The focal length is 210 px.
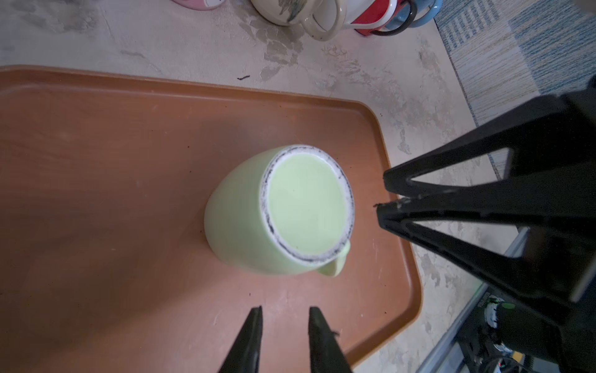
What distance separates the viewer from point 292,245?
0.316ft

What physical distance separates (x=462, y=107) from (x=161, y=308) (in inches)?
25.73

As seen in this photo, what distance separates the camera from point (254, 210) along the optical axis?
0.315ft

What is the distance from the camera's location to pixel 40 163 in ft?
0.46

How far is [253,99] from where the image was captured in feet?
0.74

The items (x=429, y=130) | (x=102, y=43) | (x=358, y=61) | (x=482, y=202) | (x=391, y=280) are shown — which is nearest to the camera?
(x=482, y=202)

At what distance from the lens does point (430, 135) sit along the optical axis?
1.283 ft

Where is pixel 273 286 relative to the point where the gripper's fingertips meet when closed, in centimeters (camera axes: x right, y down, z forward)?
(-1.1, 4.1, 9.8)

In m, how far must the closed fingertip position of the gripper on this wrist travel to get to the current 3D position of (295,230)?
0.03

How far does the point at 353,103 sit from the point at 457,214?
0.23 m

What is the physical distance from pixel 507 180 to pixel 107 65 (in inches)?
10.58

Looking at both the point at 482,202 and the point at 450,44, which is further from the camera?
the point at 450,44

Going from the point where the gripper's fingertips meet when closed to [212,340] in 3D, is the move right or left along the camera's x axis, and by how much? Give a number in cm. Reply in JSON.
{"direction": "left", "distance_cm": 5.6}

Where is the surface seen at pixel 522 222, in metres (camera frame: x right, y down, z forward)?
(0.087, 0.014, 0.077)

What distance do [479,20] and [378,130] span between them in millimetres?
482

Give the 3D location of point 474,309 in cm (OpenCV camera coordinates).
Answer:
(29.5, 18.9, 32.6)

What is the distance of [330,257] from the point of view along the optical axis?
104 millimetres

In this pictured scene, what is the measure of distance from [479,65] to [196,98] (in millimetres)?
674

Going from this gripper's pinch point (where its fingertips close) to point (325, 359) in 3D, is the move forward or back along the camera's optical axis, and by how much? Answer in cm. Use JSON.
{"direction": "back", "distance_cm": 2.9}

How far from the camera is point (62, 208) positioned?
0.14 metres

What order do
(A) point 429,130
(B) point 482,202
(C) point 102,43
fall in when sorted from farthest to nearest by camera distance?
(A) point 429,130
(C) point 102,43
(B) point 482,202

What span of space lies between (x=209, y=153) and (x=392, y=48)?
0.40 m

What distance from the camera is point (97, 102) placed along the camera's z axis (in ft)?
0.53

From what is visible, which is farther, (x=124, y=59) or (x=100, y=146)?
(x=124, y=59)

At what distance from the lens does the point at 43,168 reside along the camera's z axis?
0.14 m

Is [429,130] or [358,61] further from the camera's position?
[429,130]

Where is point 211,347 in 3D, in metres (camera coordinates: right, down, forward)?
(-0.057, 0.120, 0.161)
